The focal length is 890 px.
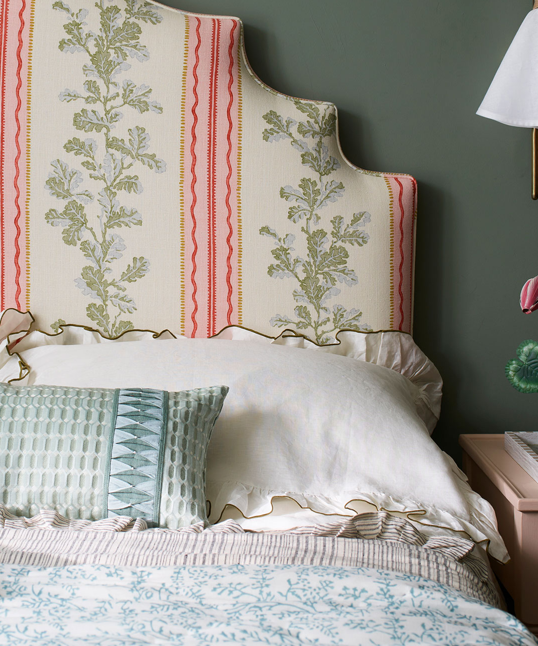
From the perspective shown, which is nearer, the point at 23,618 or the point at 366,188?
the point at 23,618

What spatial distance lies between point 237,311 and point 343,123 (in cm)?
50

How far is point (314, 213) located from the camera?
1.96 metres

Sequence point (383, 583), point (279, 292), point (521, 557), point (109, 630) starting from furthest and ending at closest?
point (279, 292) → point (521, 557) → point (383, 583) → point (109, 630)

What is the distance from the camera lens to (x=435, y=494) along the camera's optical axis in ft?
5.21

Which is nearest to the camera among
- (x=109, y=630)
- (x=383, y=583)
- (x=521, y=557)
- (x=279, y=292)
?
(x=109, y=630)

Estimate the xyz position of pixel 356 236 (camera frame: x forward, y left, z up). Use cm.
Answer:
(196, -19, 19)

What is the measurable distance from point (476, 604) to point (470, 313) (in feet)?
3.42

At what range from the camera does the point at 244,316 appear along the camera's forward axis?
1963 millimetres

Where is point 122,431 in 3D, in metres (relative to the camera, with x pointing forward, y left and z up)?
(1.48, 0.24, -0.18)

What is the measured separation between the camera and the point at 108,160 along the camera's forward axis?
6.31 ft

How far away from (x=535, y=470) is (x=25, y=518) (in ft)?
3.04

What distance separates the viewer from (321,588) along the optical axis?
3.68 ft

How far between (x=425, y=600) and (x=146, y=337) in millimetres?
991

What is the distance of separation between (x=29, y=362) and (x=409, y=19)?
115 centimetres

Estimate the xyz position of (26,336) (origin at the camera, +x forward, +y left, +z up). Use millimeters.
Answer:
(1907, 528, -31)

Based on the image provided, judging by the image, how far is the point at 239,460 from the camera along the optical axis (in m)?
1.59

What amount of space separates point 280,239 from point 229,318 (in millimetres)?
205

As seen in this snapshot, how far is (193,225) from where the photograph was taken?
6.38 feet

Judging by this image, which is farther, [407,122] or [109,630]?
[407,122]

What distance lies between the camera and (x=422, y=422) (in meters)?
1.77

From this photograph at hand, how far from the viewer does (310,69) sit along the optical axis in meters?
2.02

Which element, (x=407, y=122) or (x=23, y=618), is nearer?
(x=23, y=618)
